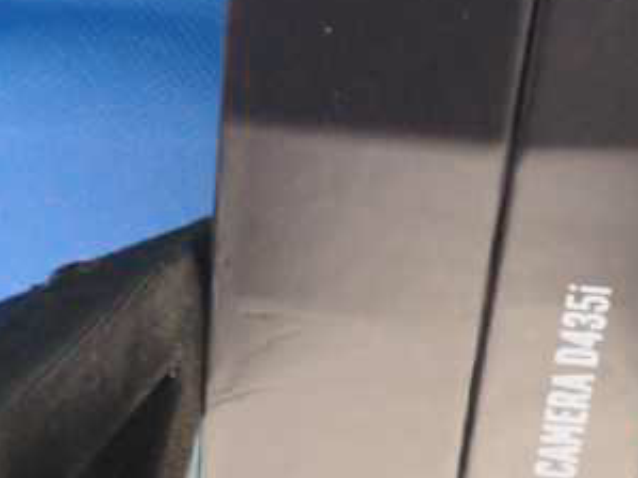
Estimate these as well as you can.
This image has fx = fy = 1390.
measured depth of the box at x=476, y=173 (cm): 13.5
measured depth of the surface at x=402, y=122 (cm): 13.3
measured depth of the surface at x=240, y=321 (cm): 14.5
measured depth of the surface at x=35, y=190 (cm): 25.8
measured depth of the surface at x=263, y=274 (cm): 14.2
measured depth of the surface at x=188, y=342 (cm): 15.0
